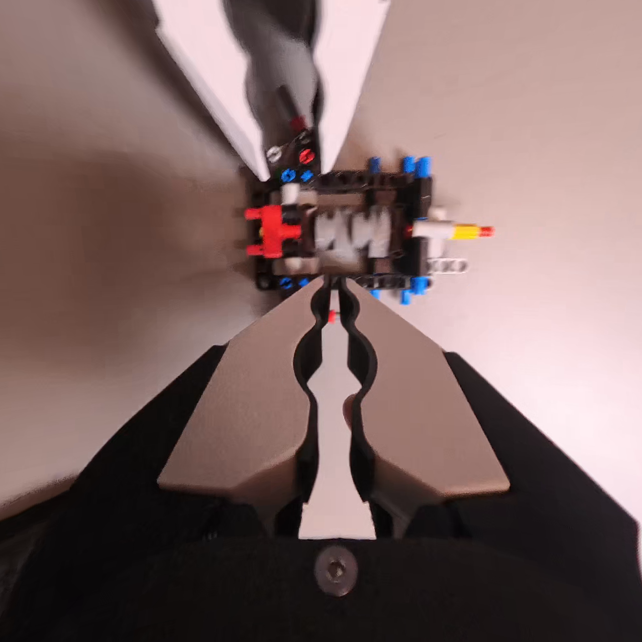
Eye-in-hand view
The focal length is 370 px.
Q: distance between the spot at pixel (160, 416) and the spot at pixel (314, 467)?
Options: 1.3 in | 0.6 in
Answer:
1.3 in
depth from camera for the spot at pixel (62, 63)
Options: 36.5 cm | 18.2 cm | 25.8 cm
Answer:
18.2 cm
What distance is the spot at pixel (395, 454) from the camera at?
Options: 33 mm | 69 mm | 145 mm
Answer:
69 mm
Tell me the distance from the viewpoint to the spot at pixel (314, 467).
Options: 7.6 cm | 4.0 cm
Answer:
7.6 cm
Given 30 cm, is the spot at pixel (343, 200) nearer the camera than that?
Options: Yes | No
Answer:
Yes
